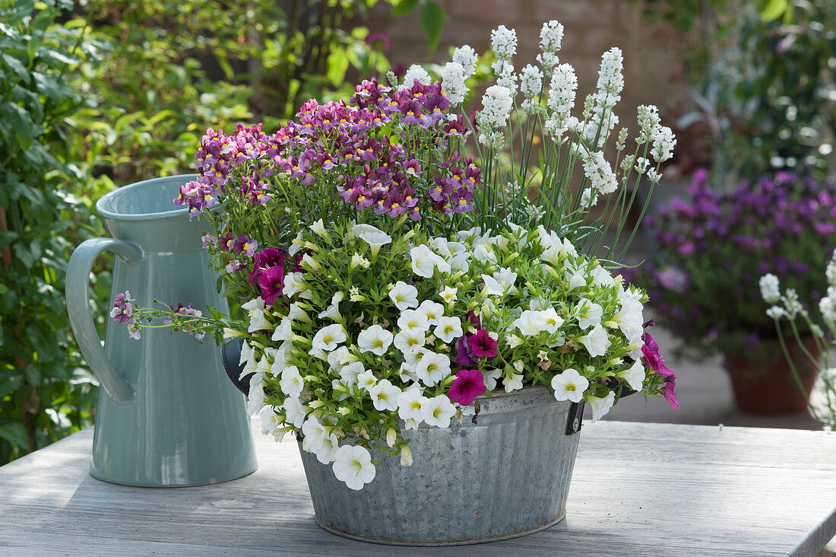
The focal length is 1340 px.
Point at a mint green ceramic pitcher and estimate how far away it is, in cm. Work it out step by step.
Pixel: (159, 366)
Endpoints: (132, 185), (180, 484)
Apparent size = sqrt((180 - 132)^2 + (484 - 185)^2) = 303 px
True size: about 26.9 cm
Depth = focal length * true size / apparent size = 1340 * 26.9 / 303 = 119.0 cm
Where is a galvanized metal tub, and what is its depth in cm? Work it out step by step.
Pixel: (460, 479)
Endpoints: (317, 522), (575, 444)
Apparent size = sqrt((575 - 317)^2 + (522 - 444)^2) = 270 px
True size: about 21.1 cm
Depth = focal length * true size / apparent size = 1340 * 21.1 / 270 = 104.7 cm
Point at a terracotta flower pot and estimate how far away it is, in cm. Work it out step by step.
Pixel: (774, 377)
Endpoints: (733, 388), (818, 366)
Apparent size = sqrt((818 - 733)^2 + (388 - 366)^2) = 88 px
True size: about 18.5 cm
Depth = focal length * true size / apparent size = 1340 * 18.5 / 88 = 281.7 cm
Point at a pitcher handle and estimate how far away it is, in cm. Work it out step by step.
Pixel: (86, 316)
Endpoints: (90, 240), (113, 400)
Apparent size = sqrt((113 - 90)^2 + (400 - 240)^2) = 162 px
True size: about 13.8 cm
Depth = focal length * true size / apparent size = 1340 * 13.8 / 162 = 114.1 cm
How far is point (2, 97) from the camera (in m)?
1.558
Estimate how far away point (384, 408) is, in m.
0.977
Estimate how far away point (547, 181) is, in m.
1.128
